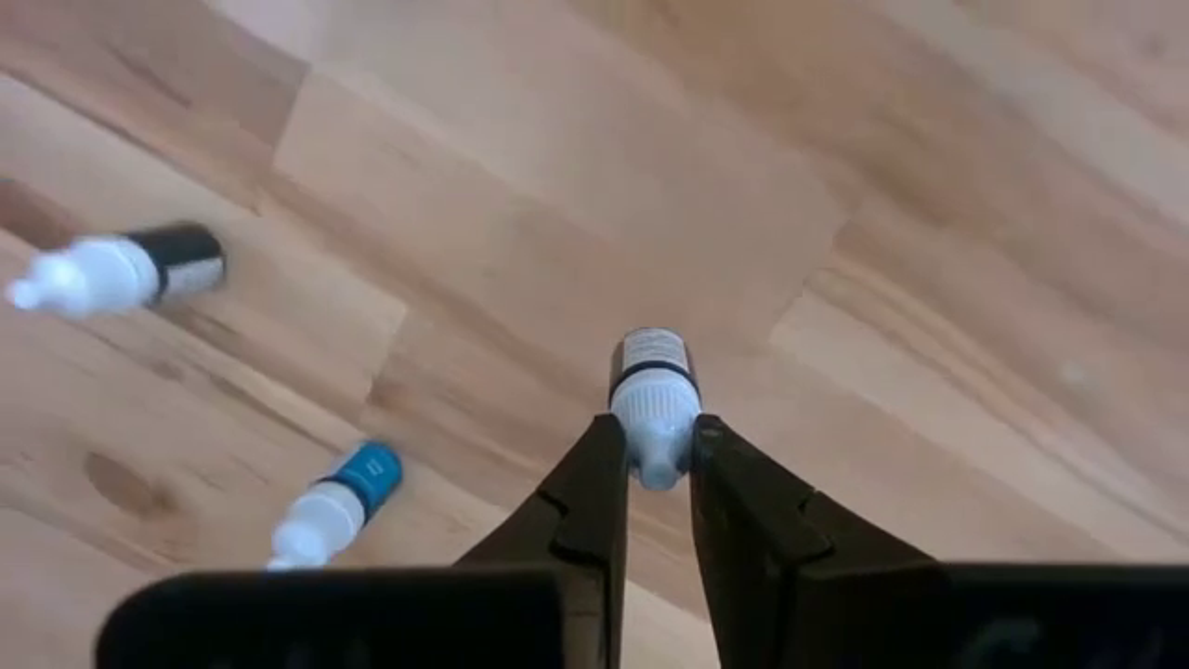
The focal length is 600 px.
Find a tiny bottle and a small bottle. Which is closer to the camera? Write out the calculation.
Tiny bottle: pixel (344, 498), depth ≈ 15.8 cm
Small bottle: pixel (114, 272), depth ≈ 13.7 cm
Depths: 13.7 < 15.8
Answer: small bottle
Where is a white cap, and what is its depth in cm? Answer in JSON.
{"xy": [654, 400], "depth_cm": 11.0}
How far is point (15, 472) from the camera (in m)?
0.201
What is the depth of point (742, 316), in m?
0.153
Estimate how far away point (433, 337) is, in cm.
16.6
